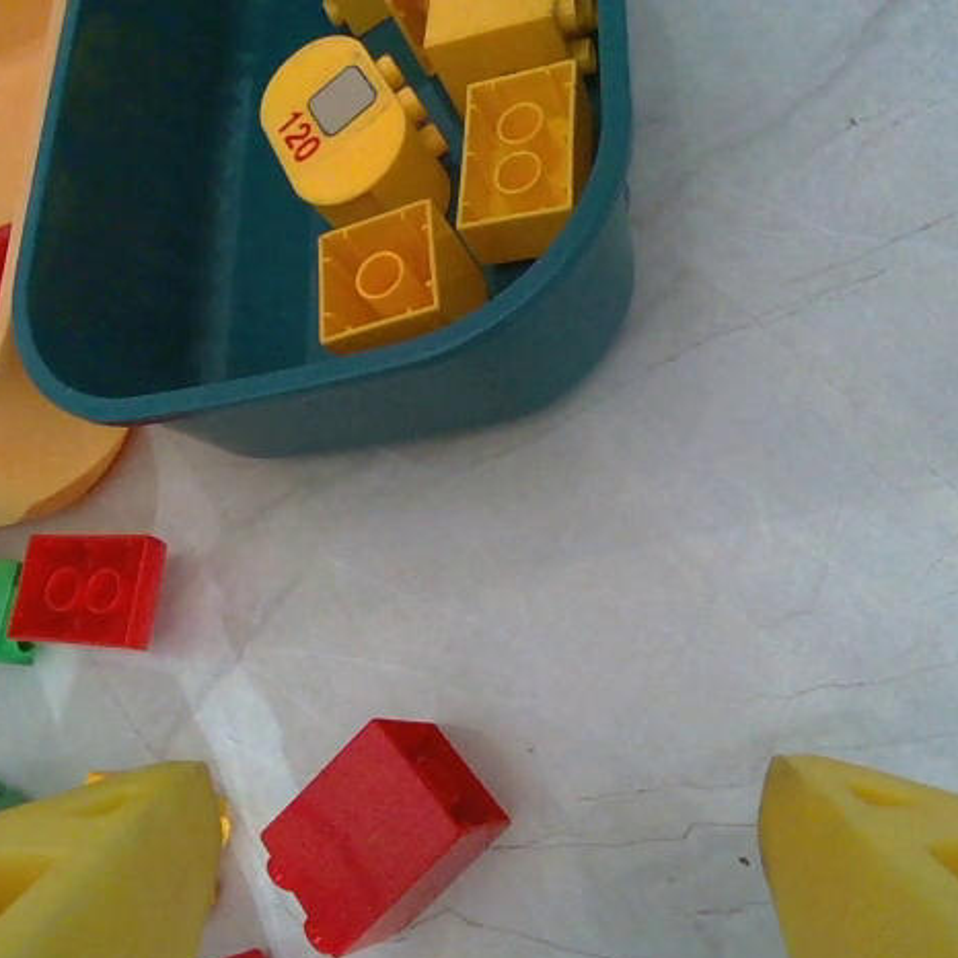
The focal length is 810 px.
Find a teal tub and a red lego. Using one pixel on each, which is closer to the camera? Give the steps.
Teal tub: pixel (165, 288), depth ≈ 25.3 cm
Red lego: pixel (389, 823), depth ≈ 16.8 cm
Comparison: 16.8 < 25.3
Closer to the camera: red lego
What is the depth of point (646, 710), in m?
0.19
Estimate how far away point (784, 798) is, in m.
0.09
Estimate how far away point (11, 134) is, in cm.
34.4
